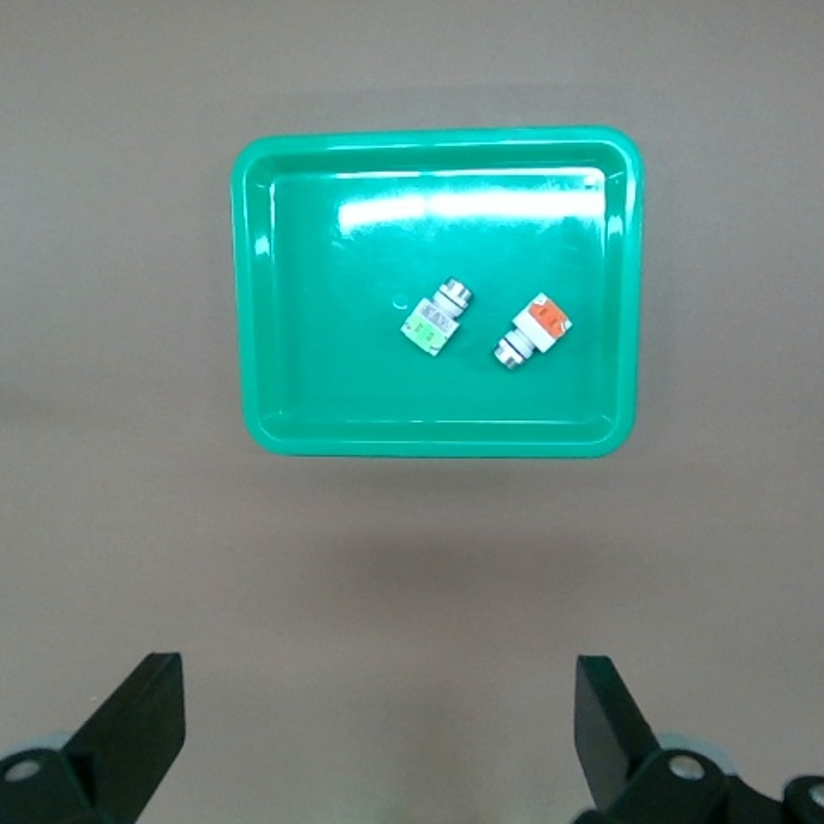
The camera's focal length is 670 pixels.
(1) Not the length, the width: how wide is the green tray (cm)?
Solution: 32.7 centimeters
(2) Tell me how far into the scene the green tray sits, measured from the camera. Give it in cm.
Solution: 56.5 centimeters
